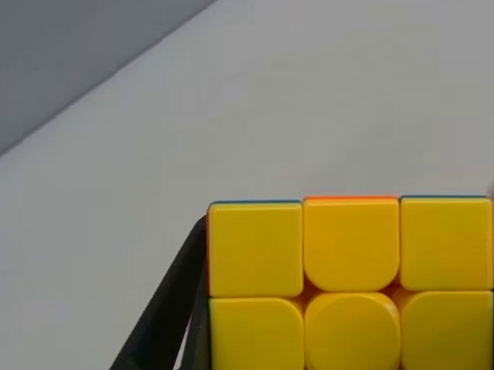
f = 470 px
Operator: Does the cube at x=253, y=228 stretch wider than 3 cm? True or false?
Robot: false
